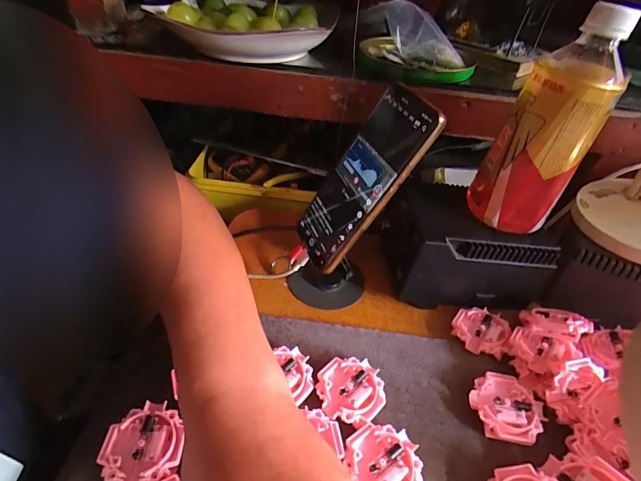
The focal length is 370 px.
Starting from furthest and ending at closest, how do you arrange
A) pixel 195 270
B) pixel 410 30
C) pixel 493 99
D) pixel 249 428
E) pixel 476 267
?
pixel 410 30, pixel 493 99, pixel 476 267, pixel 195 270, pixel 249 428

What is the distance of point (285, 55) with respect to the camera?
0.386 m

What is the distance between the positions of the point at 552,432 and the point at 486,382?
5.5 centimetres

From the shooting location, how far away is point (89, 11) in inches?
15.09

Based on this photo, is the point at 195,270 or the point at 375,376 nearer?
the point at 195,270

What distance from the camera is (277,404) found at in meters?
0.200

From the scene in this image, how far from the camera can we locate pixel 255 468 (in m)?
0.162

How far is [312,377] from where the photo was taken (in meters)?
0.302

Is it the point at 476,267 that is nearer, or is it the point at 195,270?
the point at 195,270

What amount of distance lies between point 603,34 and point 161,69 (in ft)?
1.334

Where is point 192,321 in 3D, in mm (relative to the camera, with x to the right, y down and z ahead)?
(-80, 51, 232)

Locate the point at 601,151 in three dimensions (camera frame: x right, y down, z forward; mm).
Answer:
(307, -98, 412)

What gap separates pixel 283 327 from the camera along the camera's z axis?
0.351m

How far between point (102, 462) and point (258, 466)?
0.146 meters

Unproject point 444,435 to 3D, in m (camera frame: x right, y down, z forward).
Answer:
(0.095, 0.150, 0.289)

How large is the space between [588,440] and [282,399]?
0.769 ft

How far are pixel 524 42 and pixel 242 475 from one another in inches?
22.07

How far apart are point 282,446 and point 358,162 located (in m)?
0.230

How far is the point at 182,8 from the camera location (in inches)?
14.25

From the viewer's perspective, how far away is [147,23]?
0.429 metres

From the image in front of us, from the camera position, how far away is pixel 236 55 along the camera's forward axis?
1.222 ft

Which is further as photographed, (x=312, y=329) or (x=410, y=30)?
(x=410, y=30)

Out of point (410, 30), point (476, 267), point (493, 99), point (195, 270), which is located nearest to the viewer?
point (195, 270)
